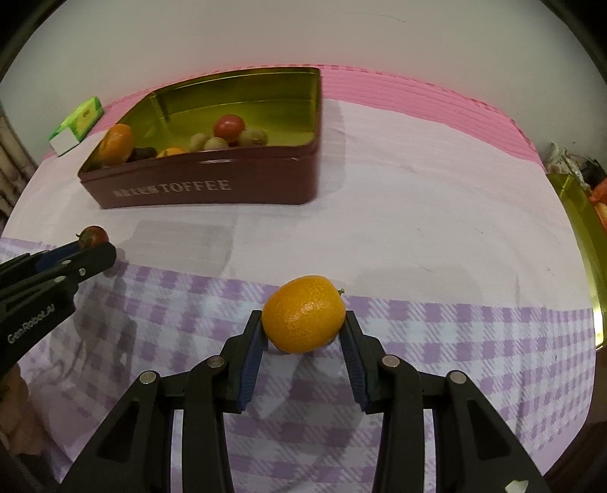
**Question:** Determine whether the small oval orange fruit at (304, 314) is narrower than 2 centimeters. (yes/no)
**Answer:** No

